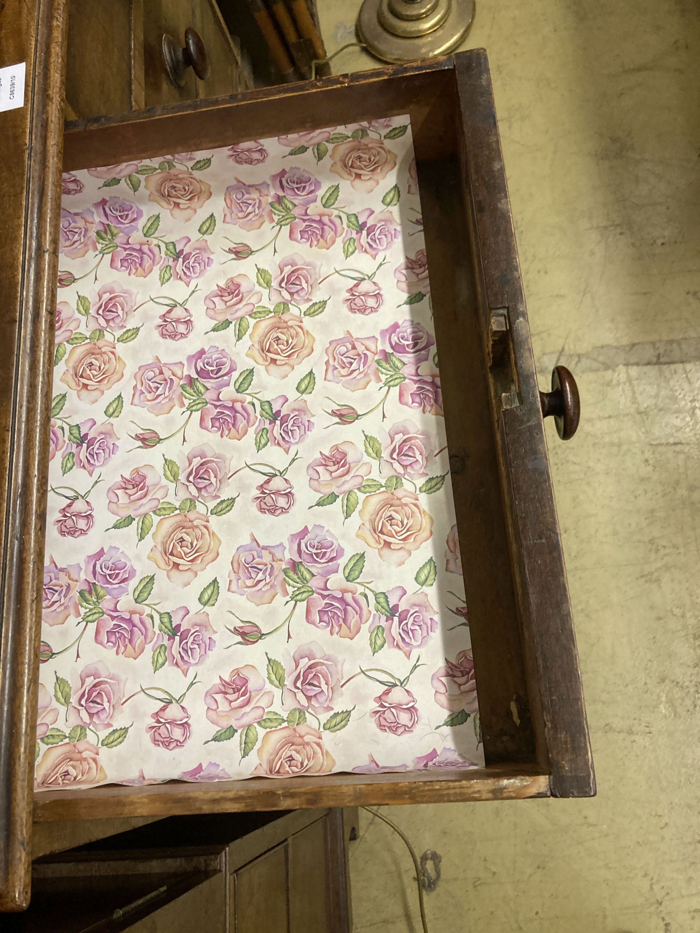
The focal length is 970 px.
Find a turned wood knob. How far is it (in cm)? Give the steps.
Position in the image: (562, 402)
Edge pixels: (558, 366), (566, 439)
Span in pixels = sqrt((566 - 558)^2 + (439 - 366)^2) = 73 px
Real span: about 4.3 cm
Distance from the camera = focal length * real span / span in pixels = 970 * 4.3 / 73 = 57.1 cm
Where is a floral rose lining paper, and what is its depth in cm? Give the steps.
Position in the image: (250, 476)
Edge pixels: (250, 145), (250, 774)
Span in pixels = 774 - 145 = 629 px
Real span: about 42.1 cm
Distance from the camera = focal length * real span / span in pixels = 970 * 42.1 / 629 = 64.9 cm
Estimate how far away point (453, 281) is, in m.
0.668
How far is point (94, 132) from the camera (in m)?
0.639
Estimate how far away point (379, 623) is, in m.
0.604
